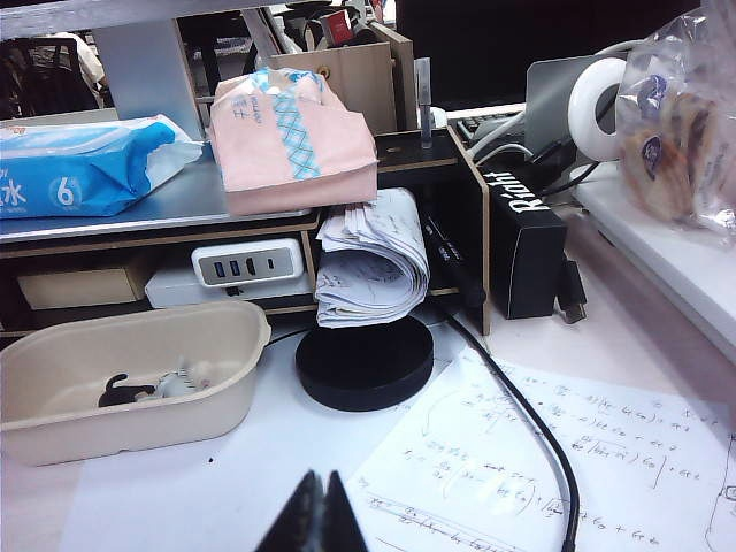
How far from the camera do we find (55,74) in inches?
89.74

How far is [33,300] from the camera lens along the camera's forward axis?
0.424 meters

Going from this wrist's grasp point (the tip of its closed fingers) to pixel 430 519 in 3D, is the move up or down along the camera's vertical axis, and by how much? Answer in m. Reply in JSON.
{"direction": "down", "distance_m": 0.090}

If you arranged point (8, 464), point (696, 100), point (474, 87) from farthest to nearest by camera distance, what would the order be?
point (474, 87)
point (696, 100)
point (8, 464)

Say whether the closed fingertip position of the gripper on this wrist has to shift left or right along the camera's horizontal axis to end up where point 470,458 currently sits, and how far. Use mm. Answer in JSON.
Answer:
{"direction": "right", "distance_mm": 65}

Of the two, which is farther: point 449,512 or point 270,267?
point 270,267

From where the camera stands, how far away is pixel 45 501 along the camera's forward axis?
1.005 feet

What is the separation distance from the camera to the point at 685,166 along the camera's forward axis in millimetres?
390

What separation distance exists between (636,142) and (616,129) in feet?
0.123

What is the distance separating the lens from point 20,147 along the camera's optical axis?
404 millimetres

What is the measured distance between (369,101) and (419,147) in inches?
3.55

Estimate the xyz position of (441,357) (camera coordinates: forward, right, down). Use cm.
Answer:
(39.6, 5.0, 6.3)

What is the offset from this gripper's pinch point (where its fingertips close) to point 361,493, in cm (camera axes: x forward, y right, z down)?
(19.6, 0.2, 8.5)

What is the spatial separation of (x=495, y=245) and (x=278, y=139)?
0.198 metres

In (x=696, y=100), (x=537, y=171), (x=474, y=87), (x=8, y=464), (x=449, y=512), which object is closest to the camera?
(x=449, y=512)

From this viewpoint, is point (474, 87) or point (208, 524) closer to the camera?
point (208, 524)

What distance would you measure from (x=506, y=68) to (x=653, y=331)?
19.66 inches

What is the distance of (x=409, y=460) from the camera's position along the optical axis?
309 millimetres

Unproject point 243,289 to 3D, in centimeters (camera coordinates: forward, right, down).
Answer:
(39.9, -10.0, 1.1)

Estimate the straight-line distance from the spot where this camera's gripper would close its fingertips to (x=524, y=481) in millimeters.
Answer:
228

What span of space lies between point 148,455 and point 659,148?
1.378ft

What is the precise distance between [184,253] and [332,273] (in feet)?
0.487

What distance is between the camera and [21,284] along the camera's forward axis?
1.366 ft

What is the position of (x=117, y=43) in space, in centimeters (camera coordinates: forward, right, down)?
(45.8, -22.4, -20.2)

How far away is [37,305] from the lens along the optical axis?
426mm

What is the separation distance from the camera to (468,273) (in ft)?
1.274

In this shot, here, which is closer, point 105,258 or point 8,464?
point 8,464
